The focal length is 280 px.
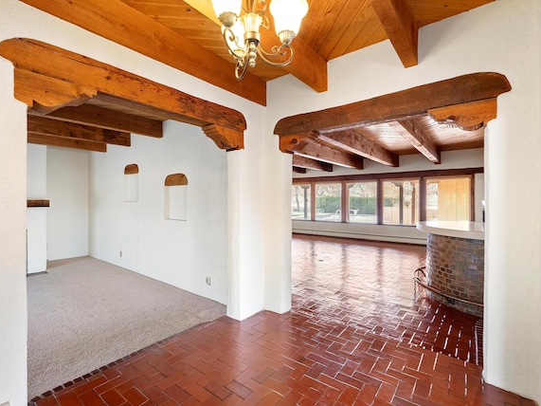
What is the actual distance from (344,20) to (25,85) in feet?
7.76

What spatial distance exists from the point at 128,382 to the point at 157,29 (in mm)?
2858

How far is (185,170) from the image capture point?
430cm

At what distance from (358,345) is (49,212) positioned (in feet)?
23.1

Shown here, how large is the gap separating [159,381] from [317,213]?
30.1 ft

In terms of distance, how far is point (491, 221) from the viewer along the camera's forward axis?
7.12 ft

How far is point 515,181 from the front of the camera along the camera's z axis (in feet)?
6.79

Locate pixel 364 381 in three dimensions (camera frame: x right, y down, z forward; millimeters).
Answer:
(723, 1385, 2174)

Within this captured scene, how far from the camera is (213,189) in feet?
12.8

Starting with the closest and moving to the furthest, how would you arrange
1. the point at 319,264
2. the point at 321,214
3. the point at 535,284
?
the point at 535,284, the point at 319,264, the point at 321,214

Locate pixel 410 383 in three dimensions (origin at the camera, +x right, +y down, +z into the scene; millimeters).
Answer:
(1068, 1380, 2160)

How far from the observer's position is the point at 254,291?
3.41 meters

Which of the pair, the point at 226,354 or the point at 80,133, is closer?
the point at 226,354

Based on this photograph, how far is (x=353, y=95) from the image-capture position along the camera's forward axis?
2.81 meters

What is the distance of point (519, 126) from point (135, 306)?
4.37 metres

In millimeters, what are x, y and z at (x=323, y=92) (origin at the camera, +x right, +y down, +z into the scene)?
(568, -1195, 3011)

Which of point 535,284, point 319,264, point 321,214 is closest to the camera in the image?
point 535,284

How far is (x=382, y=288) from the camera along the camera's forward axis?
441 centimetres

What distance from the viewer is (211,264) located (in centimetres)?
394

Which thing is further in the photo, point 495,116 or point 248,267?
point 248,267

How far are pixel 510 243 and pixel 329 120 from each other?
1.84 meters

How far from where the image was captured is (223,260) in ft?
12.6

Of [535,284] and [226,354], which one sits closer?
[535,284]
